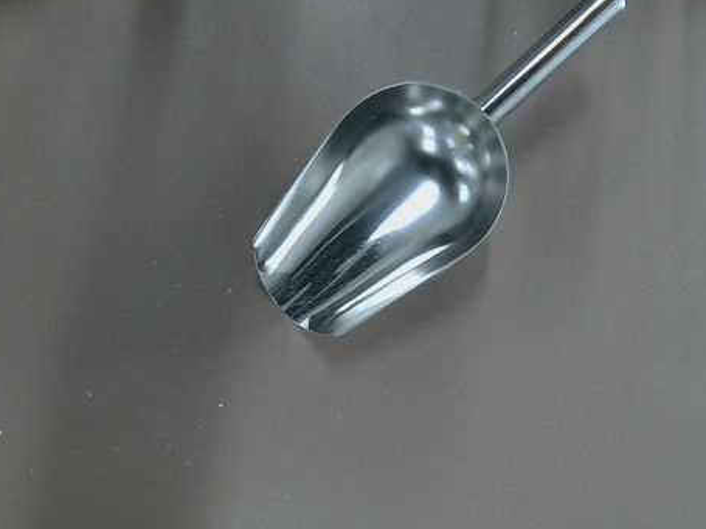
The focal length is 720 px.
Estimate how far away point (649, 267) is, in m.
0.413
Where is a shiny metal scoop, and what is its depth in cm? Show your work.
Pixel: (399, 193)
Endpoints: (388, 87), (503, 202)
Span in the image = sqrt((503 - 388)**2 + (202 - 87)**2) = 163 px
Real span ~ 8.4 cm
Depth = focal length * real span / span in the image = 720 * 8.4 / 163 = 37.1 cm
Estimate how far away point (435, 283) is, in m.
0.404
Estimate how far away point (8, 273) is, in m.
0.389
